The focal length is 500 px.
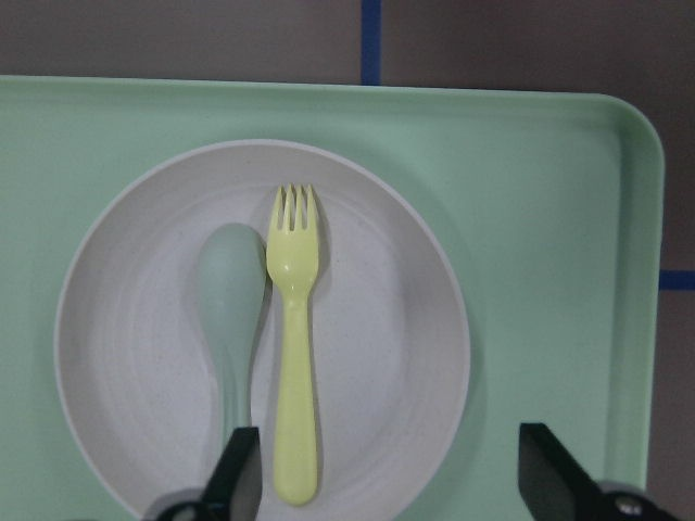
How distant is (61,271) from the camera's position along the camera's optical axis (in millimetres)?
270

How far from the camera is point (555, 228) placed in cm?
25.6

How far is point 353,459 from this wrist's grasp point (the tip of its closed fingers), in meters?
0.110

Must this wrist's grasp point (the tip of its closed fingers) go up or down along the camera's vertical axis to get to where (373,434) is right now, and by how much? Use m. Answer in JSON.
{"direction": "down", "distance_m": 0.031}

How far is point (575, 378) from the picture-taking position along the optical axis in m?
0.255

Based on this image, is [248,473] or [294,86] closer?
[248,473]

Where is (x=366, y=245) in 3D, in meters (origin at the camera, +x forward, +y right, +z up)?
(0.254, 0.009, 0.008)

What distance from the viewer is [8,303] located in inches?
10.73

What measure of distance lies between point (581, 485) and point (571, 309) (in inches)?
6.15

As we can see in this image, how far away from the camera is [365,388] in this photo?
26.0 cm

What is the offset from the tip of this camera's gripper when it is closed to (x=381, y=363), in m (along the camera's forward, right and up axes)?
(0.098, 0.005, 0.006)

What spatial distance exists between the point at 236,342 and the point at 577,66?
22.0 centimetres

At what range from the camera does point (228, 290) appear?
24.5cm

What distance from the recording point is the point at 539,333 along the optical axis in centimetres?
25.6

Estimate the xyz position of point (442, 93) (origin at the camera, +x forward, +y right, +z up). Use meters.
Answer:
(0.251, 0.047, 0.084)

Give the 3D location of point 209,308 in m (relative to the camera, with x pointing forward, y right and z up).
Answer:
(0.247, -0.069, -0.023)

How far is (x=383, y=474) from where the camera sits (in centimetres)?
25.9

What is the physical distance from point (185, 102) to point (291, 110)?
0.183 feet

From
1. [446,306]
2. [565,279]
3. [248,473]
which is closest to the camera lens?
[248,473]

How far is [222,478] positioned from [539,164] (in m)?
0.212

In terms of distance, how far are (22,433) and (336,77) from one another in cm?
25.5

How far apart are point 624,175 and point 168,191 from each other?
0.227 meters

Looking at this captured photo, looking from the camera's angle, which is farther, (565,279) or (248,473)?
(565,279)

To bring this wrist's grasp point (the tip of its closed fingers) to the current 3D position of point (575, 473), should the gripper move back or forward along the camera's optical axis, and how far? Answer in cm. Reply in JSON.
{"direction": "back", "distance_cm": 4.2}

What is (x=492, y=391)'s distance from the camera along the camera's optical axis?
257 mm

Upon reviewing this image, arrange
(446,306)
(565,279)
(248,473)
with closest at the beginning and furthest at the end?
1. (248,473)
2. (446,306)
3. (565,279)
